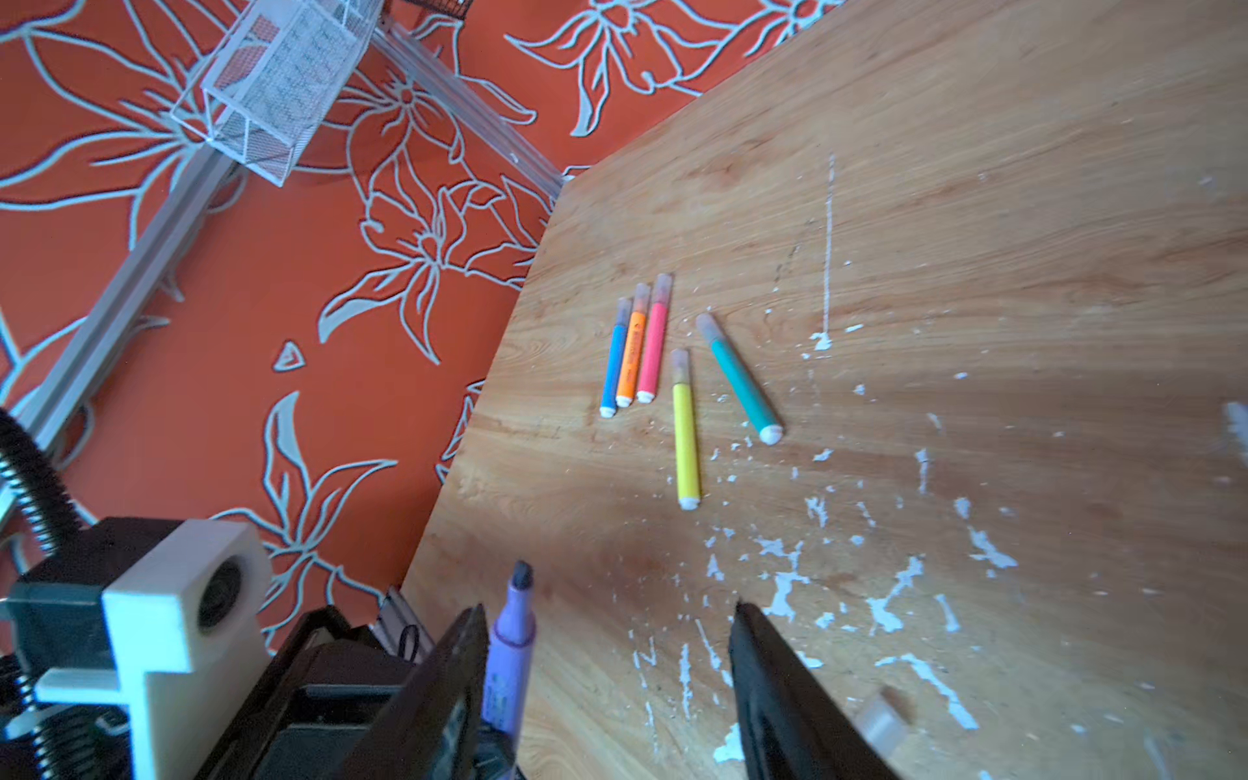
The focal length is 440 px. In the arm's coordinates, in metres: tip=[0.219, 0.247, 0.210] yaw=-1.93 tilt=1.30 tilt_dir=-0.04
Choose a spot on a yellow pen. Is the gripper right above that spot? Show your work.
Yellow pen: at (682, 394)
Spot straight below the gripper: (922, 693)
Offset right in the image ≈ -0.094 m
Offset up in the image ≈ 0.202 m
Image right, in the arm's axes = (cos(yaw), sin(yaw)) = (cos(-1.93), sin(-1.93)) = (-0.352, -0.936)
Image up, in the arm's axes = (-sin(yaw), cos(yaw)) = (0.936, -0.352)
Move = offset right · image right + offset up · image up = -0.094 · (-0.352, -0.936) + 0.202 · (0.936, -0.352) = (0.222, 0.017) m
Target = tip + move = (0.219, 0.247) + (0.222, 0.017) = (0.441, 0.264) m
Distance to move = √(0.222² + 0.017²) = 0.223 m
Lined up (within 0.02 m)? 0.223 ≥ 0.02, so no
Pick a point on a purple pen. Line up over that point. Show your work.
Purple pen: at (513, 635)
Spot straight below the gripper: (922, 693)
Offset right in the image ≈ -0.055 m
Offset up in the image ≈ 0.008 m
Image right, in the arm's axes = (cos(yaw), sin(yaw)) = (cos(-1.93), sin(-1.93)) = (-0.352, -0.936)
Image up, in the arm's axes = (-sin(yaw), cos(yaw)) = (0.936, -0.352)
Move = offset right · image right + offset up · image up = -0.055 · (-0.352, -0.936) + 0.008 · (0.936, -0.352) = (0.027, 0.049) m
Target = tip + move = (0.219, 0.247) + (0.027, 0.049) = (0.246, 0.296) m
Distance to move = √(0.027² + 0.049²) = 0.056 m
Lined up before moving (within 0.02 m)? 0.056 ≥ 0.02, so no
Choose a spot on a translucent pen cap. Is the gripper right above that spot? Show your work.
Translucent pen cap: at (678, 353)
Spot straight below the gripper: (922, 693)
Offset right in the image ≈ -0.092 m
Offset up in the image ≈ 0.243 m
Image right, in the arm's axes = (cos(yaw), sin(yaw)) = (cos(-1.93), sin(-1.93)) = (-0.352, -0.936)
Image up, in the arm's axes = (-sin(yaw), cos(yaw)) = (0.936, -0.352)
Move = offset right · image right + offset up · image up = -0.092 · (-0.352, -0.936) + 0.243 · (0.936, -0.352) = (0.260, 0.001) m
Target = tip + move = (0.219, 0.247) + (0.260, 0.001) = (0.479, 0.248) m
Distance to move = √(0.260² + 0.001²) = 0.260 m
Lined up (within 0.02 m)? 0.260 ≥ 0.02, so no
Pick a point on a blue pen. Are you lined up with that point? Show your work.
Blue pen: at (626, 301)
Spot straight below the gripper: (922, 693)
Offset right in the image ≈ -0.152 m
Offset up in the image ≈ 0.355 m
Image right, in the arm's axes = (cos(yaw), sin(yaw)) = (cos(-1.93), sin(-1.93)) = (-0.352, -0.936)
Image up, in the arm's axes = (-sin(yaw), cos(yaw)) = (0.936, -0.352)
Move = offset right · image right + offset up · image up = -0.152 · (-0.352, -0.936) + 0.355 · (0.936, -0.352) = (0.386, 0.017) m
Target = tip + move = (0.219, 0.247) + (0.386, 0.017) = (0.605, 0.264) m
Distance to move = √(0.386² + 0.017²) = 0.386 m
Lined up (within 0.02 m)? 0.386 ≥ 0.02, so no
